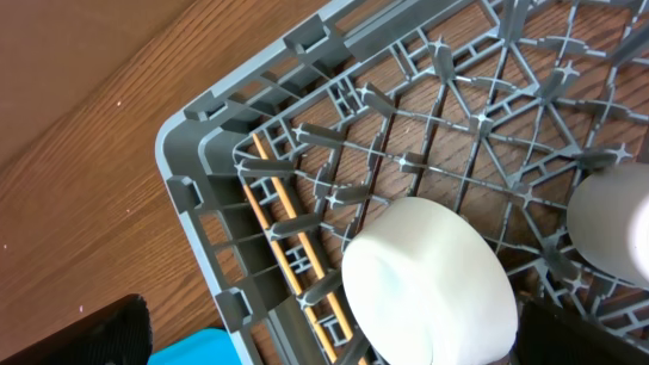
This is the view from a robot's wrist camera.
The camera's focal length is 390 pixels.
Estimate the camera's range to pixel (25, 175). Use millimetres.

Pixel (25, 175) sits about 515 mm away.

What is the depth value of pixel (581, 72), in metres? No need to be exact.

0.28 m, roughly.

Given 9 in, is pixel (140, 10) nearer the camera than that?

no

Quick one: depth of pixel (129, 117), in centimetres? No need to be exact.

Pixel (129, 117) sits about 45 cm away.

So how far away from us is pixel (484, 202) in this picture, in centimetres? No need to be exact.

30 cm from the camera.

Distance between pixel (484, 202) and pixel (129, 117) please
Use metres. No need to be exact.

Best guess: 0.39 m.

